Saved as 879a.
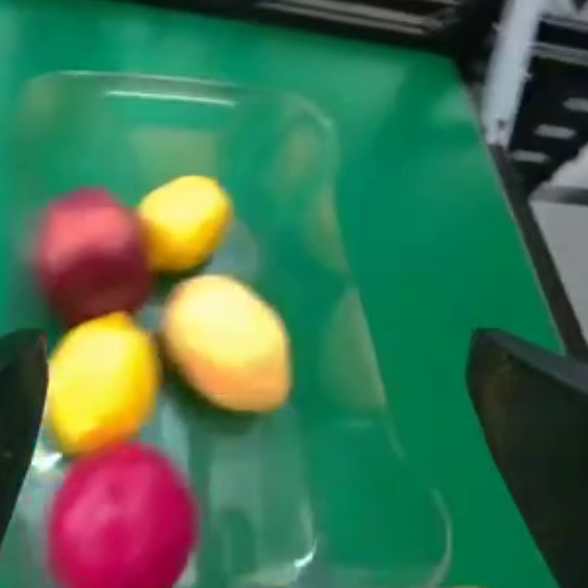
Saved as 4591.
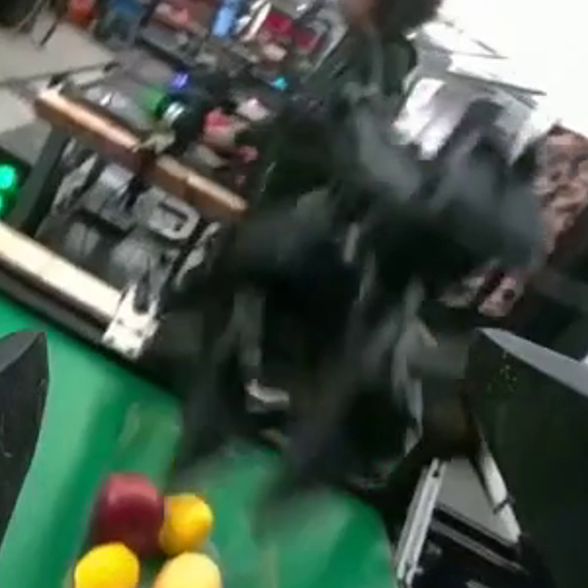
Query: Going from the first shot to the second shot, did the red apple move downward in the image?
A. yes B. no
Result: A
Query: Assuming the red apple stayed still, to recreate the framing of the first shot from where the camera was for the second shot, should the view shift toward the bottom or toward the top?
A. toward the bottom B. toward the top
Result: A
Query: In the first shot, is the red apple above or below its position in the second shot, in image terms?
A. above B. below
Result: A
